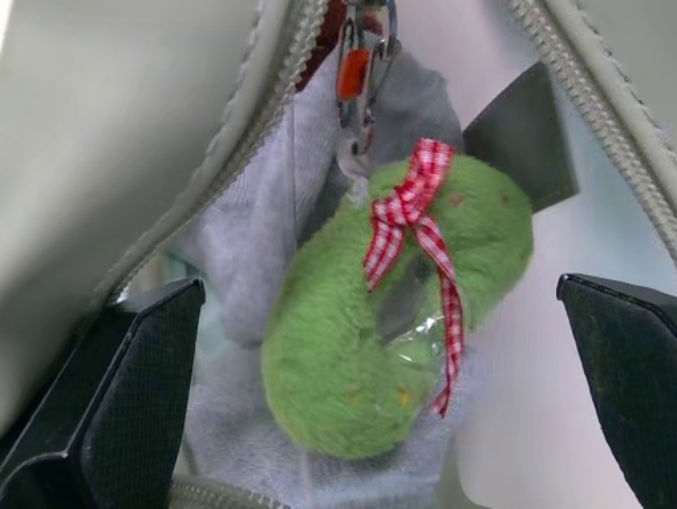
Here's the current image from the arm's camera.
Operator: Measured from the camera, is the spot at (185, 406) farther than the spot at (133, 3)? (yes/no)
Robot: Yes
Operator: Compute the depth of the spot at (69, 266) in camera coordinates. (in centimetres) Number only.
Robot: 6.3
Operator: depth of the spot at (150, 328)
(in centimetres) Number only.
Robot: 7.2
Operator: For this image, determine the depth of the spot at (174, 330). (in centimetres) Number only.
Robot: 8.2
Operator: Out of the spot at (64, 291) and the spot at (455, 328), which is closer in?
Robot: spot at (64, 291)
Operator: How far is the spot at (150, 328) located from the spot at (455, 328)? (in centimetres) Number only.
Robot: 8.8
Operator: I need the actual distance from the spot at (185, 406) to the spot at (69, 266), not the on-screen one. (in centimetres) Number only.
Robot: 3.4
